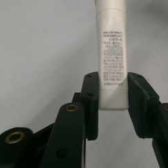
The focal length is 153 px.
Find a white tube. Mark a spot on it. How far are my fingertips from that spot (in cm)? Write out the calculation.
Where the fingertips would meet: pixel (115, 86), depth ≈ 11.2 cm
White tube: pixel (113, 52), depth ≈ 10.3 cm
Forward = object depth - fingertip depth = 10.3 - 11.2 = -0.9 cm
Right of the fingertips ≈ -0.3 cm
Down from the fingertips ≈ -2.3 cm
Distance = √(forward² + right² + down²) = √((-0.9)² + (-0.3)² + (-2.3)²) = 2.5 cm
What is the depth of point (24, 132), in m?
0.062
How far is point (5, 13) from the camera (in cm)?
19.7
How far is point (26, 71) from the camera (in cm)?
16.8
